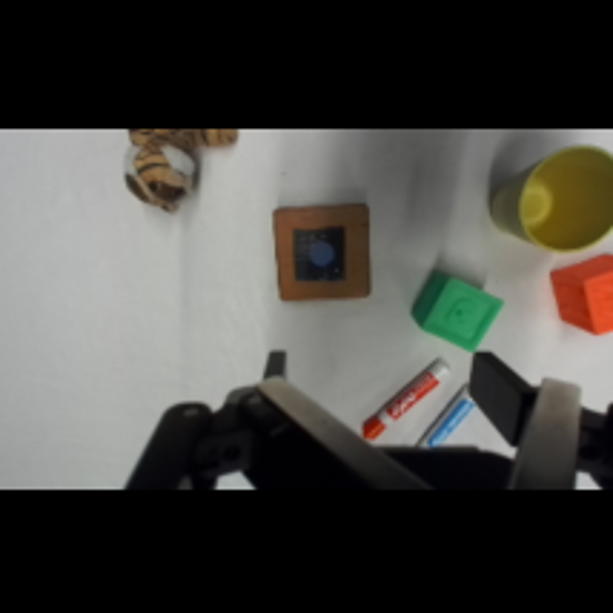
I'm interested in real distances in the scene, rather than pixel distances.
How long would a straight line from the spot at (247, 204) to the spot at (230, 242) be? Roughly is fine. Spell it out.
Four centimetres.
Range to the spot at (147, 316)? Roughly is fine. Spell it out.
Thirty-nine centimetres.
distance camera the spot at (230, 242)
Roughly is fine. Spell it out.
Thirty-seven centimetres.
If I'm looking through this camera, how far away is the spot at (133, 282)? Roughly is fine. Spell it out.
Thirty-nine centimetres.
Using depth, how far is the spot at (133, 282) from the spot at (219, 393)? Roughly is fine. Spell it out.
Sixteen centimetres.
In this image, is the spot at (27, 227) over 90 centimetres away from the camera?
Nope.
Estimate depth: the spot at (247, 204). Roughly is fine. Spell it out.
Thirty-six centimetres.
